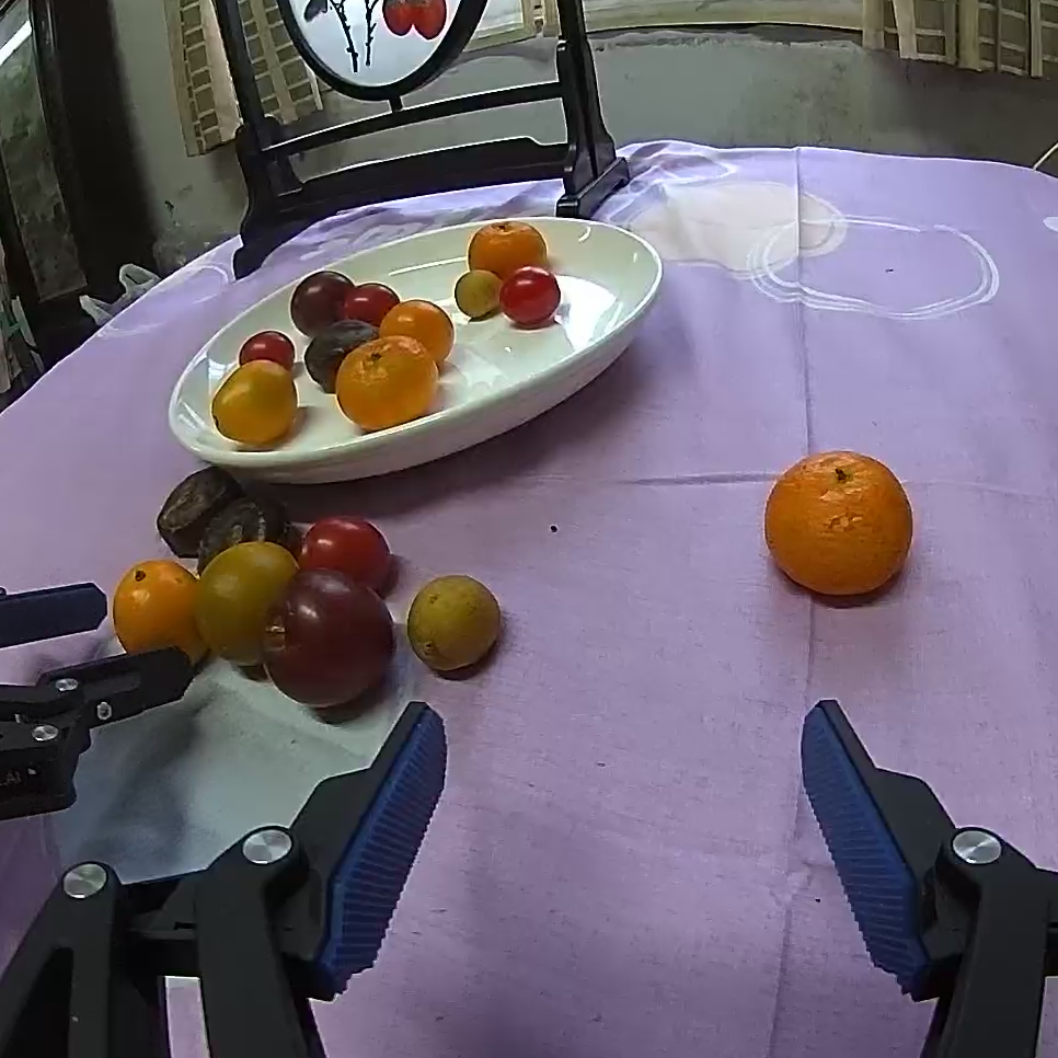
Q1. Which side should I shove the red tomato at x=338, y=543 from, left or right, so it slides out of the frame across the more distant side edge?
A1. Left

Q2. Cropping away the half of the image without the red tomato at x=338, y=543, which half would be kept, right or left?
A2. Left

